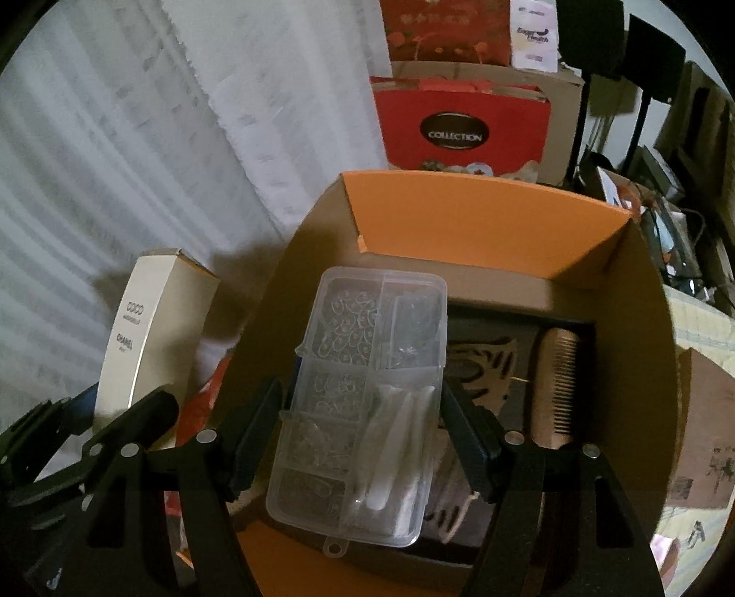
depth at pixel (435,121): 40 cm
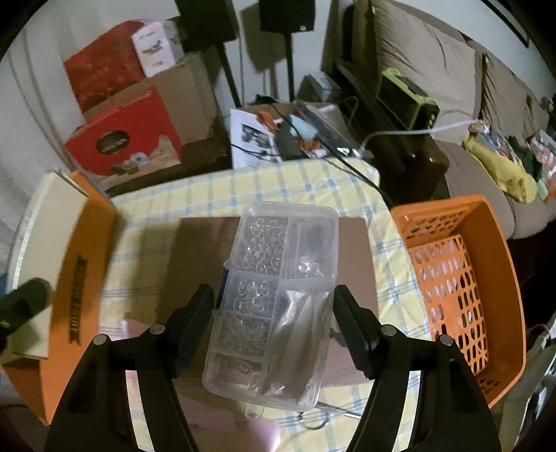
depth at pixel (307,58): 71 cm
